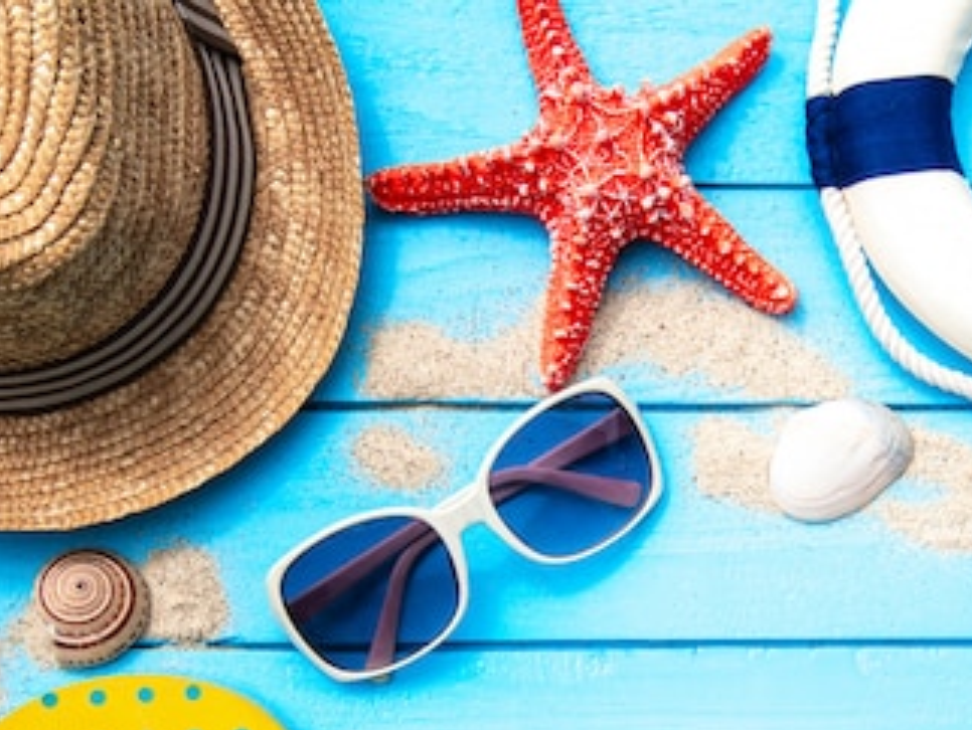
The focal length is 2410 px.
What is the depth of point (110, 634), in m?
0.86
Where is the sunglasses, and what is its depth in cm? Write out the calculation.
Location: (424, 556)
Endpoints: (291, 637), (644, 429)
Size in the image = √((644 − 291)² + (637 − 429)²) = 410 px
Actual size ≈ 14.5 cm
Depth = focal length × actual size / size in the image = 2410 × 14.5 / 410 = 85.2 cm
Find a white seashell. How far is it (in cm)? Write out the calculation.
Location: (837, 457)
Endpoints: (771, 493), (904, 423)
Size in the image = √((904 − 771)² + (493 − 423)²) = 150 px
Actual size ≈ 5.3 cm
Depth = focal length × actual size / size in the image = 2410 × 5.3 / 150 = 85.2 cm
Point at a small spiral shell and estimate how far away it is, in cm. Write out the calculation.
Location: (92, 607)
Endpoints: (79, 550), (104, 662)
Size in the image = √((104 − 79)² + (662 − 550)²) = 115 px
Actual size ≈ 4.0 cm
Depth = focal length × actual size / size in the image = 2410 × 4.0 / 115 = 83.8 cm
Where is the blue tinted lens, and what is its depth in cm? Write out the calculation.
Location: (372, 592)
Endpoints: (288, 613), (454, 571)
Size in the image = √((454 − 288)² + (613 − 571)²) = 171 px
Actual size ≈ 6.1 cm
Depth = focal length × actual size / size in the image = 2410 × 6.1 / 171 = 86.0 cm
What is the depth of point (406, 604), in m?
0.86
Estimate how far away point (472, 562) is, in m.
0.87
